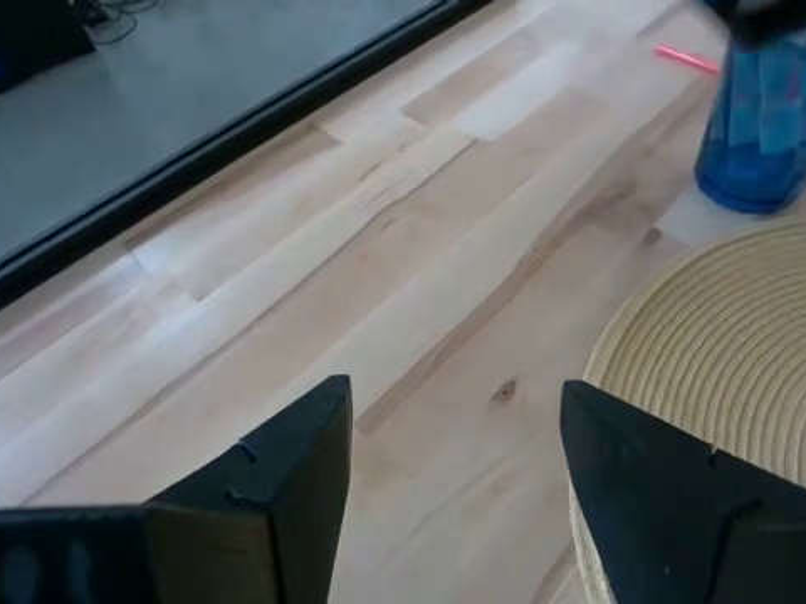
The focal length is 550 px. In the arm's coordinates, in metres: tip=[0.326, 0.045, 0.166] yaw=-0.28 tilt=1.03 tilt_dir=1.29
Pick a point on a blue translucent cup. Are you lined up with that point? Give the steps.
Blue translucent cup: at (805, 84)
Going straight down, the gripper lands at: (436, 586)
Offset right in the image: about 0.189 m
Offset up in the image: about 0.205 m
Image right, in the arm's axes = (cos(yaw), sin(yaw)) = (cos(-0.28), sin(-0.28)) = (0.961, -0.276)
Image up, in the arm's axes = (-sin(yaw), cos(yaw)) = (0.276, 0.961)
Move = offset right * image right + offset up * image up = 0.189 * (0.961, -0.276) + 0.205 * (0.276, 0.961) = (0.238, 0.145) m
Goal = tip + move = (0.326, 0.045) + (0.238, 0.145) = (0.564, 0.190) m
Distance to move = sqrt(0.238^2 + 0.145^2) = 0.279 m
Lined up (within 0.02 m)? 0.279 >= 0.02, so no
